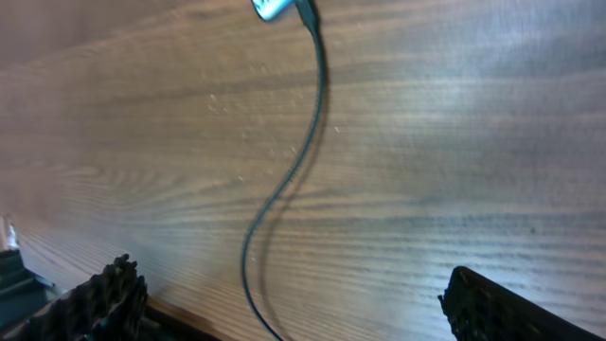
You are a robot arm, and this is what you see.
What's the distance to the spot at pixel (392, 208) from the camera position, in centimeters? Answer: 22.0cm
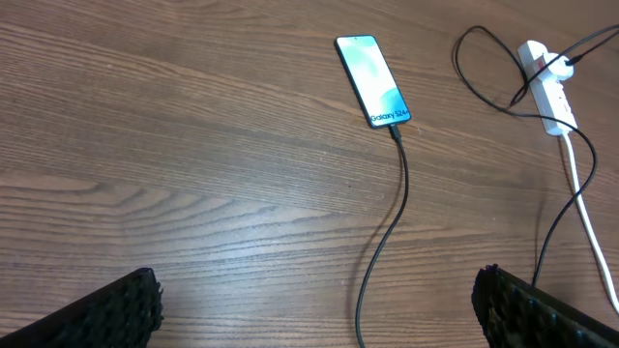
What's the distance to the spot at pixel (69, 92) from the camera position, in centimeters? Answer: 33.1cm
